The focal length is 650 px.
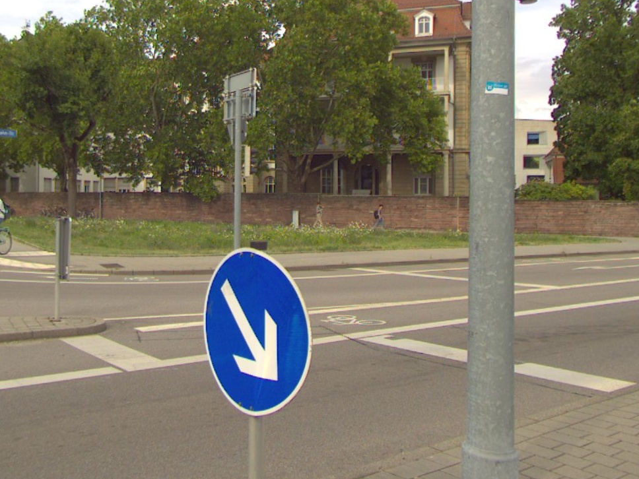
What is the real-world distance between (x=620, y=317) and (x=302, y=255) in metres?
10.4

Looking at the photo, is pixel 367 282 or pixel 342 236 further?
pixel 342 236

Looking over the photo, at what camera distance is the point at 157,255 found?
1738cm

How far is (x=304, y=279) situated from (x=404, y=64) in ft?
131

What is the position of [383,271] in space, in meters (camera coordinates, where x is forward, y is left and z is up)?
(16.46, -1.48, -0.73)

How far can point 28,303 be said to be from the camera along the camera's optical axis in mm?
9135

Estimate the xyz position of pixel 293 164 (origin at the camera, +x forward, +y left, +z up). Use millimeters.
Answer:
(48611, 2047, 5364)

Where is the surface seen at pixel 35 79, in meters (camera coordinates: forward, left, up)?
(29.04, 13.54, 7.33)

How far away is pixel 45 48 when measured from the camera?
2905 centimetres

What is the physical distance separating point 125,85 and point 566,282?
3857cm

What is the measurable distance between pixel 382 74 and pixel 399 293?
33908 mm

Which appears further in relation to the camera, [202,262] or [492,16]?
[202,262]

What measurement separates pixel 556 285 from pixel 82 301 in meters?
9.39

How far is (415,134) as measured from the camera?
45520mm

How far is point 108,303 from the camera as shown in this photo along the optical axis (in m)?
9.59

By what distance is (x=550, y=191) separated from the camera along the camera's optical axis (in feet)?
149

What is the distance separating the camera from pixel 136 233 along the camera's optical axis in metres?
22.2

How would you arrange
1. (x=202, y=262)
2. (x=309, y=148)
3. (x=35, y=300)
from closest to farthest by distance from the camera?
(x=35, y=300)
(x=202, y=262)
(x=309, y=148)

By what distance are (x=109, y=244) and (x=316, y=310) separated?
11.0 meters

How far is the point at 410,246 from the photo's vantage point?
950 inches

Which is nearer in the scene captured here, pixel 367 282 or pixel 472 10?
pixel 472 10

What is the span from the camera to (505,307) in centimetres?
1043

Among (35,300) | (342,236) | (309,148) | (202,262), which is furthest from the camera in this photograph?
(309,148)
